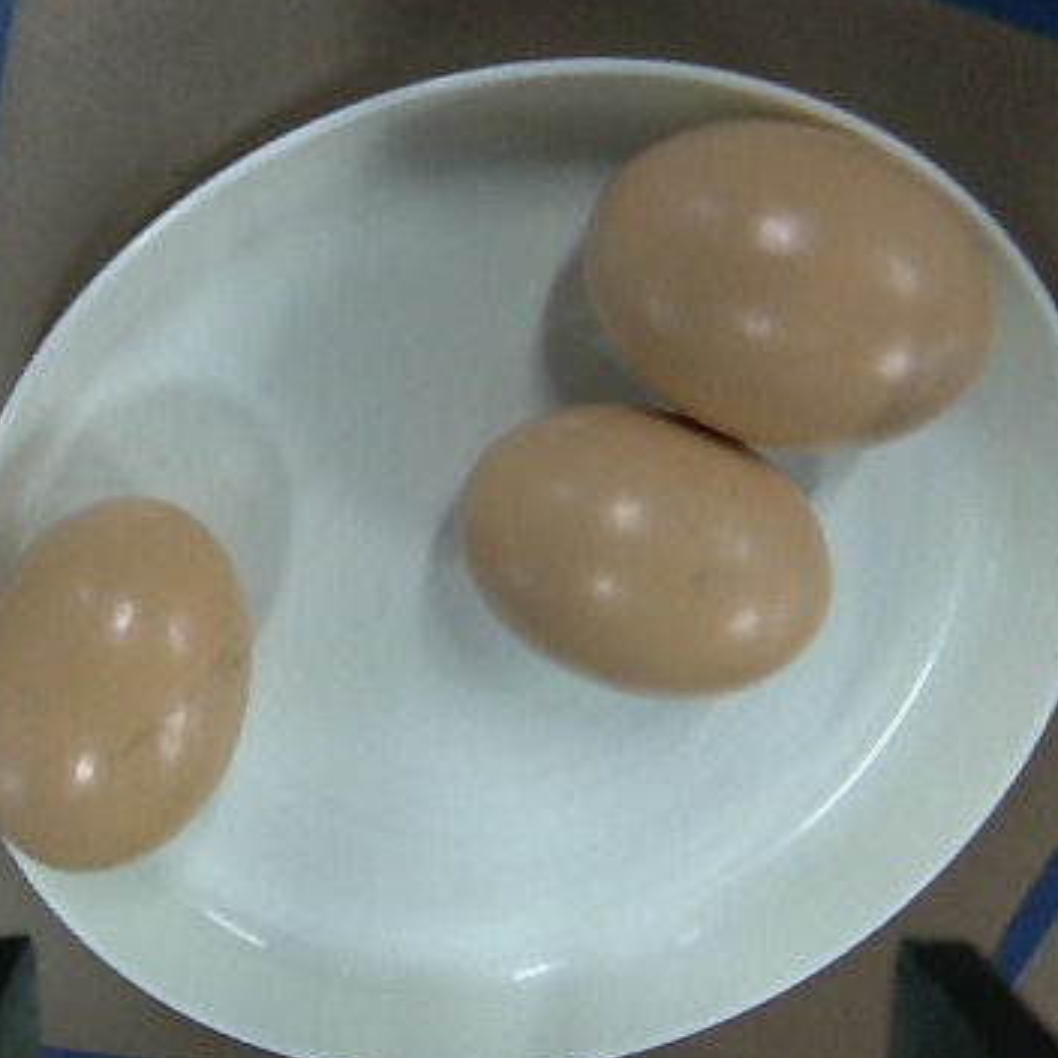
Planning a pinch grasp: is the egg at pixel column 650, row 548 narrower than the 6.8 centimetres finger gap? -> yes
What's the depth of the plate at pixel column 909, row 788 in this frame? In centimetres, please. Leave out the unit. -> 25
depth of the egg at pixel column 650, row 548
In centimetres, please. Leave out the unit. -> 19
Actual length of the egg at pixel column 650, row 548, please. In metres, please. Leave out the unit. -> 0.05
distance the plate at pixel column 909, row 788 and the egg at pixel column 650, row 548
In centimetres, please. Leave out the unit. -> 10
